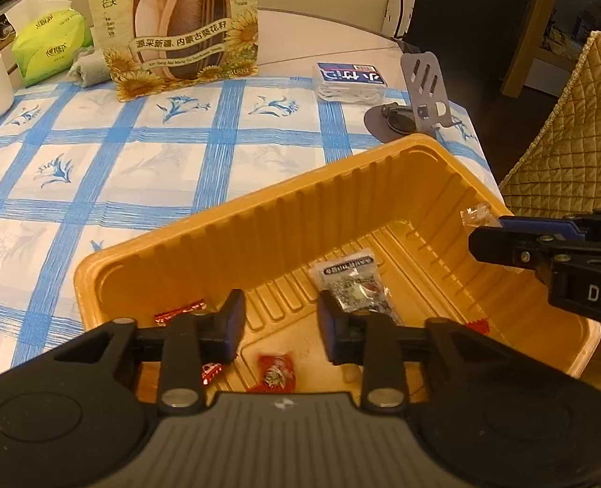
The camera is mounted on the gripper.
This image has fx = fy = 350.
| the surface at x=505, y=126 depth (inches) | 74.2 |
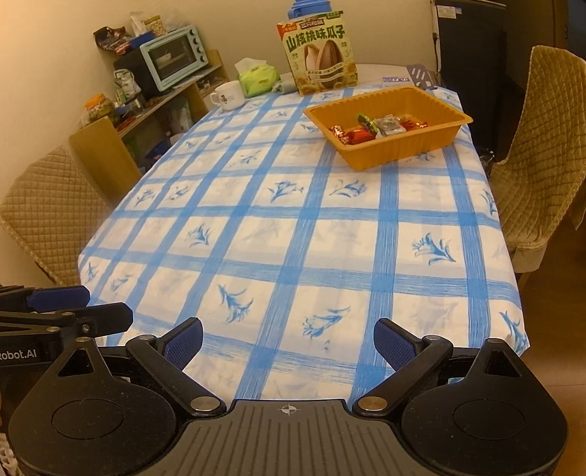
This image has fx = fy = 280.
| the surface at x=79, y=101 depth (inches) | 41.4 |
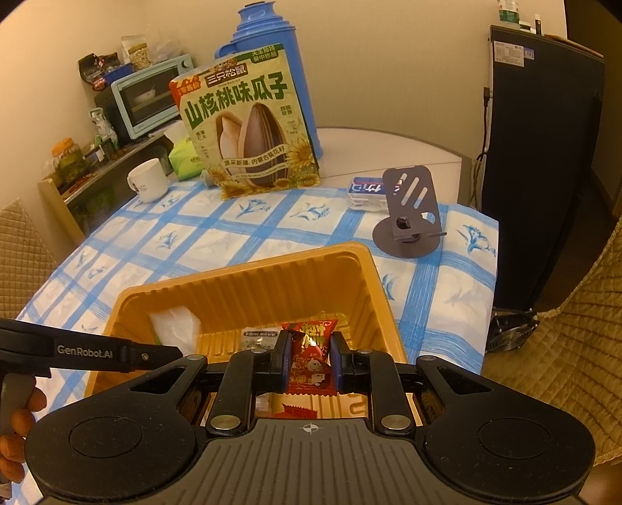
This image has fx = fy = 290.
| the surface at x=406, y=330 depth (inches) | 10.5 |
